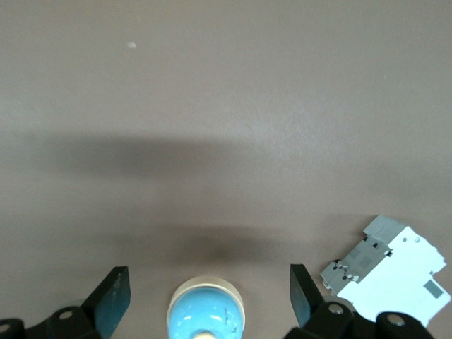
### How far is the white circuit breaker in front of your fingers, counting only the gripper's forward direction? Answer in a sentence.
Projected onto the approach axis, the distance from the fingertips to the white circuit breaker comes to 2.9 cm.

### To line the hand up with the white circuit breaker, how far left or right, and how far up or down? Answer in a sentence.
The sideways and vertical offset from the gripper's axis to the white circuit breaker is 12.6 cm right and 2.0 cm down.

